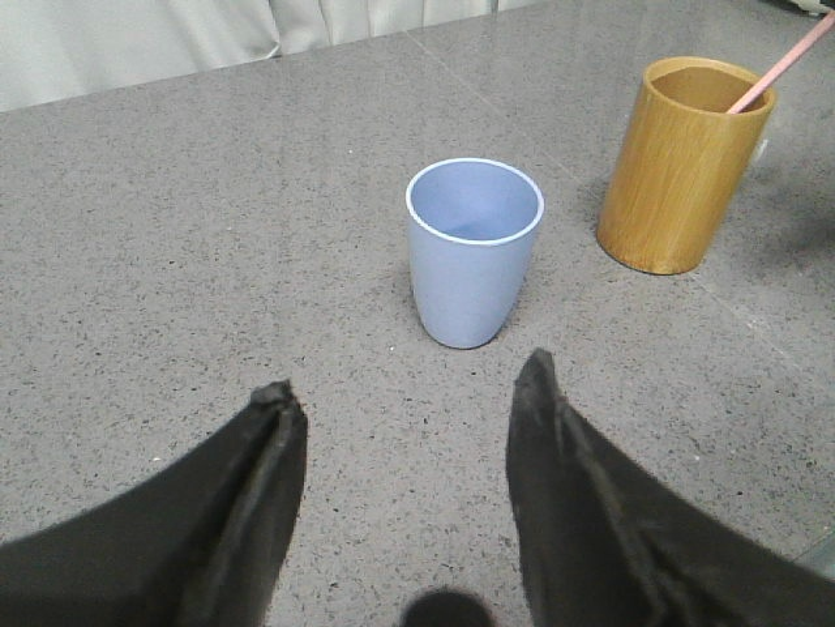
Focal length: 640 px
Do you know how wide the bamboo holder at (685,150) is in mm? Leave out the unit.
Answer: 77
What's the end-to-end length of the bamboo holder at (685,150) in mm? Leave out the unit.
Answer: 149
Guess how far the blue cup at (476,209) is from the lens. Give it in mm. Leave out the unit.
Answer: 410
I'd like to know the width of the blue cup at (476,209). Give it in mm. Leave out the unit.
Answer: 68
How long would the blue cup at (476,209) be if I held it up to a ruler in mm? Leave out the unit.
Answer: 119
